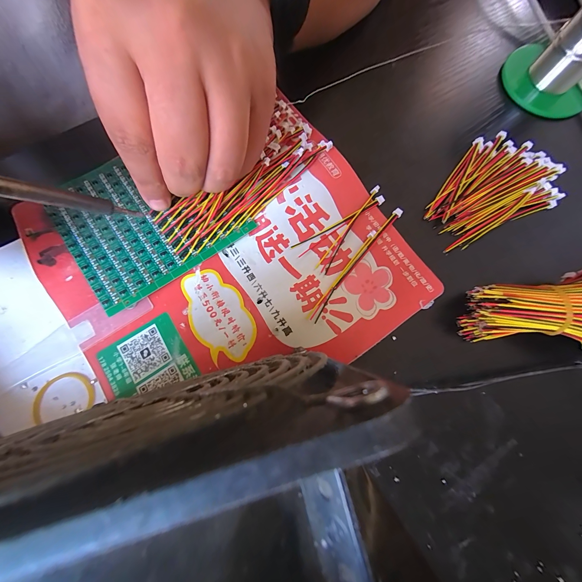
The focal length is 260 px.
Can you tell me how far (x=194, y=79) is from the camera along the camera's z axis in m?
0.101

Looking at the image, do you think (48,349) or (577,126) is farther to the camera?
(577,126)

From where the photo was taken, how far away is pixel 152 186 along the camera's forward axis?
0.141 metres

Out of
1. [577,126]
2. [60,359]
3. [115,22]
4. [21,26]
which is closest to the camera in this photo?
[115,22]

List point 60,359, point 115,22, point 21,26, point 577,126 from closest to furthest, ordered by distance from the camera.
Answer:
1. point 115,22
2. point 60,359
3. point 21,26
4. point 577,126

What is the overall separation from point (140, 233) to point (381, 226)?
15.3cm

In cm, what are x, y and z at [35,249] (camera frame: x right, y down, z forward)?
(-15.2, -2.5, 15.3)

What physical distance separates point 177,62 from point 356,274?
131 millimetres

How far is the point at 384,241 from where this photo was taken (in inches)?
6.66

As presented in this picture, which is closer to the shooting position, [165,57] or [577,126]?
[165,57]

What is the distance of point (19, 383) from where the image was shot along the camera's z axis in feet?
0.469

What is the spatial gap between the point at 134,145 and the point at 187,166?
0.026 meters

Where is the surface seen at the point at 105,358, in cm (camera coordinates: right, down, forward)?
(-10.5, 3.8, 14.6)

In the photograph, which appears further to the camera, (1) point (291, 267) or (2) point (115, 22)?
(1) point (291, 267)

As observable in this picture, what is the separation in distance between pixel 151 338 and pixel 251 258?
0.075 metres

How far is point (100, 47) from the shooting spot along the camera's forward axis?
94 millimetres

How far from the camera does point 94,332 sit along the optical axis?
14.9 centimetres

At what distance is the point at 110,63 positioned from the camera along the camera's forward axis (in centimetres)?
9.7

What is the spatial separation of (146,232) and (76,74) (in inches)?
5.95

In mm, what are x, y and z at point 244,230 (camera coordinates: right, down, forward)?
(-30, -39, 164)

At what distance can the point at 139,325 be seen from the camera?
0.497 ft

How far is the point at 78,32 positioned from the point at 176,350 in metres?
0.138

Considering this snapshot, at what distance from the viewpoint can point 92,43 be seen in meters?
0.094
